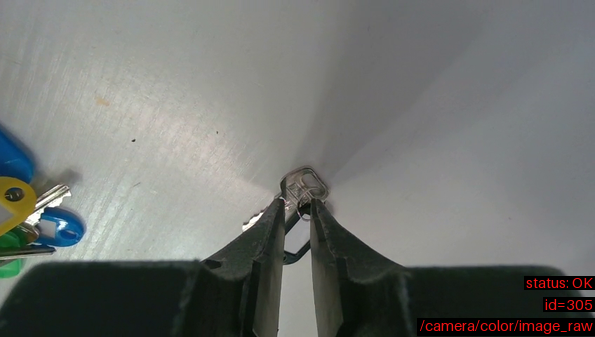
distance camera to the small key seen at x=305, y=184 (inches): 5.9
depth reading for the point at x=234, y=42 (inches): 4.6
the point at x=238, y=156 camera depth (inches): 5.5
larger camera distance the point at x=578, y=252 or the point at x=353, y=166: point at x=578, y=252
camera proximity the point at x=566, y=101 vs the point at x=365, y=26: point at x=365, y=26
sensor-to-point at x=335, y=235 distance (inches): 3.8
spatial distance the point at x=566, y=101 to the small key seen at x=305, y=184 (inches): 5.2
